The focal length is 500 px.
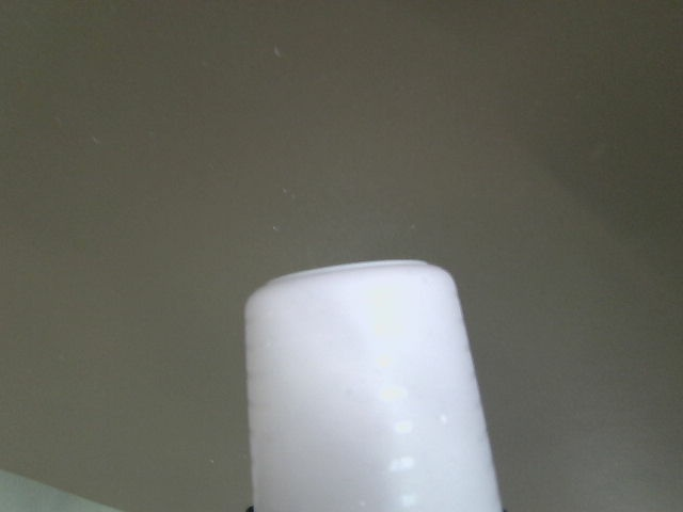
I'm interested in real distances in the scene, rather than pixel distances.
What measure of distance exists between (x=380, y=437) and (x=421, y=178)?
15.3 centimetres

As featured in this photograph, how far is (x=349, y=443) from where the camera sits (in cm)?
8.1

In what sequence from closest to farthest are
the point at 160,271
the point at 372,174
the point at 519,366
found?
the point at 372,174 → the point at 160,271 → the point at 519,366

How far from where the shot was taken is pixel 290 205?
0.23m

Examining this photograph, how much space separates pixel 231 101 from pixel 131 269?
132 mm

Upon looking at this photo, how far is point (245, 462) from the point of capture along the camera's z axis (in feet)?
1.59

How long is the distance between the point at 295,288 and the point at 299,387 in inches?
0.68

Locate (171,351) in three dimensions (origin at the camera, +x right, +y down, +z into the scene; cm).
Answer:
(-11.8, 6.4, 34.3)

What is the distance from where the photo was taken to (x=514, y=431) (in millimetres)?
384

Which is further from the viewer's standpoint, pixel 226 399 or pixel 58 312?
pixel 226 399

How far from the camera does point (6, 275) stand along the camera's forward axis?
296 millimetres

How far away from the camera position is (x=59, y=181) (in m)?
0.24

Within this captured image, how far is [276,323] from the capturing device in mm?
91

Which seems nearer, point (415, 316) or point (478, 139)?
point (415, 316)

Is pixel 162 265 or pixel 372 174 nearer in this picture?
pixel 372 174

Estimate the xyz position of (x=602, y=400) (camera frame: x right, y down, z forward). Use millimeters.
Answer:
(178, 97, 338)

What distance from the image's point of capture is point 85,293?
0.30m

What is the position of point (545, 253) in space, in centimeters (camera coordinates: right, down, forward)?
(10.0, -0.3, 24.3)

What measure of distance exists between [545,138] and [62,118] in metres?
0.20

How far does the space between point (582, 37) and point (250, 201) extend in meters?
0.15

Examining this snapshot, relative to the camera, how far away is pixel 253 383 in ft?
0.32

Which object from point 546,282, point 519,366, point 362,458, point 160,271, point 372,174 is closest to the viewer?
point 362,458

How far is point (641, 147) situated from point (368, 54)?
0.374 feet
